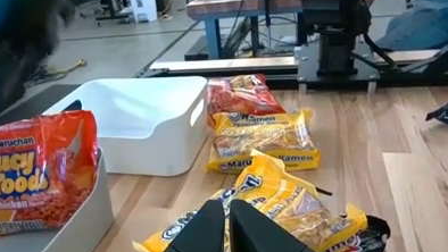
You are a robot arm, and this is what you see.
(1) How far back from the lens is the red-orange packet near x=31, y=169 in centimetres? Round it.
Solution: 34 centimetres
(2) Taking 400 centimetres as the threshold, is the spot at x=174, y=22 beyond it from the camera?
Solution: yes
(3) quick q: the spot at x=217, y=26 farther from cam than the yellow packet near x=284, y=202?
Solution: yes
